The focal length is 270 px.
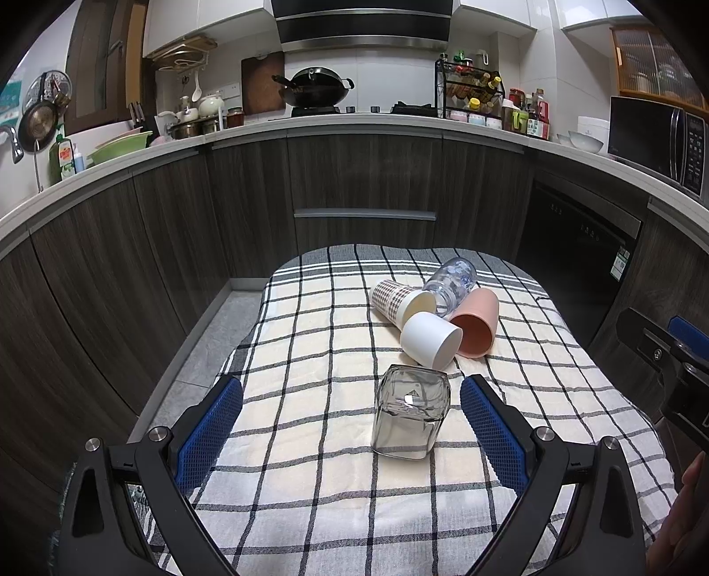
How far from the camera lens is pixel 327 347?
0.386 meters

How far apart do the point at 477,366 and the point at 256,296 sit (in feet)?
3.857

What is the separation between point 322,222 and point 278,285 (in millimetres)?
644

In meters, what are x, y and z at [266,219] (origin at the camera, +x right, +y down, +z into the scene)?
(-0.369, -0.351, 1.100)

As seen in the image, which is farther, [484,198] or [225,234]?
[225,234]

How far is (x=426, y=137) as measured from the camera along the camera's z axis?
0.845 m

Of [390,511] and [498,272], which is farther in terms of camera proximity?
[498,272]

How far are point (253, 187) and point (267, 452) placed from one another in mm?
1046

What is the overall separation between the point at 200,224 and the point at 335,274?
79.3cm

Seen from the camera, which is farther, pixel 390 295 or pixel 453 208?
pixel 453 208

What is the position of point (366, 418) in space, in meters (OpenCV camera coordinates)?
(0.016, 0.135, 0.289)

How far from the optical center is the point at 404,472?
0.232 meters

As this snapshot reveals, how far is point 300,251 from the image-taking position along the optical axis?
1.184 meters

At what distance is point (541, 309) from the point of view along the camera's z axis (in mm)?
440

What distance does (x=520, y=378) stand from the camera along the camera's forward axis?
32.2cm

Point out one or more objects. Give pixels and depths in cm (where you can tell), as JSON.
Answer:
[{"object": "glass cup", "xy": [411, 412]}, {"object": "checked cloth", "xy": [310, 346], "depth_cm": 38.6}, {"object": "white cup", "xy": [431, 340], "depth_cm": 31.4}, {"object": "plaid cup", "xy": [397, 300], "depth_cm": 38.5}, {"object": "clear bottle", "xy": [453, 282]}, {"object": "pink cup", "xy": [475, 323]}]

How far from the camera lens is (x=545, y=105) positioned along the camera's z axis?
67.1cm

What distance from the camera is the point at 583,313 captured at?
0.592 meters
